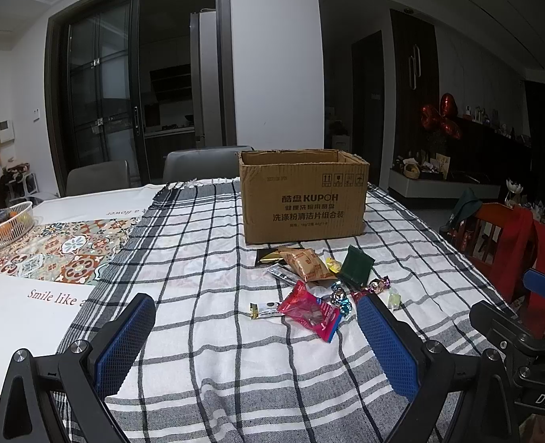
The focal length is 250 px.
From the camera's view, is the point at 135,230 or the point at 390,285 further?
the point at 135,230

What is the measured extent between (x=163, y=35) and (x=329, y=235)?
3961 mm

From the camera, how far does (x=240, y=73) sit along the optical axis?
1.351 metres

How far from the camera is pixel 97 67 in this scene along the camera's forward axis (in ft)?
4.009

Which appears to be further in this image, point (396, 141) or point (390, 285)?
point (396, 141)

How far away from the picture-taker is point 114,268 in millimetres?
376

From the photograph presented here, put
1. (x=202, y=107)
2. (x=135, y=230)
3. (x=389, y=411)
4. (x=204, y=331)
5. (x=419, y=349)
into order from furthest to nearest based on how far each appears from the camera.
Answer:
1. (x=202, y=107)
2. (x=135, y=230)
3. (x=204, y=331)
4. (x=389, y=411)
5. (x=419, y=349)

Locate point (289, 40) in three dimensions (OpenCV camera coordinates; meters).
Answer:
(0.132, -1.180, 1.273)

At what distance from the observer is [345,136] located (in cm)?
352.1

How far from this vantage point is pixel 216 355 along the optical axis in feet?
0.784

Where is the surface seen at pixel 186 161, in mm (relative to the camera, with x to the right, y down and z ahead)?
(-335, -236, 899)

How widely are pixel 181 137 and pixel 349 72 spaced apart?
2.784 m

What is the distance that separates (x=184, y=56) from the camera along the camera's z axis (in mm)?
2862

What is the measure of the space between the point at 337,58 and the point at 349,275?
391.5cm

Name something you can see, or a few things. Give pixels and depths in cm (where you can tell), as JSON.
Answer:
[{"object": "dark green packet", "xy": [355, 266], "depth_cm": 36.6}, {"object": "white basket", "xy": [8, 226]}, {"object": "red packet", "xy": [310, 311], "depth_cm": 27.5}, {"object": "open cardboard box", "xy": [302, 197], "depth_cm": 42.3}, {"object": "orange biscuit packet", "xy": [302, 264], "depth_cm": 33.8}]

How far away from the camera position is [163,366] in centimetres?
21.8

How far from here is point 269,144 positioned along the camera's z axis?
1581mm

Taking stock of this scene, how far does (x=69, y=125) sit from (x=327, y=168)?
2.108 m
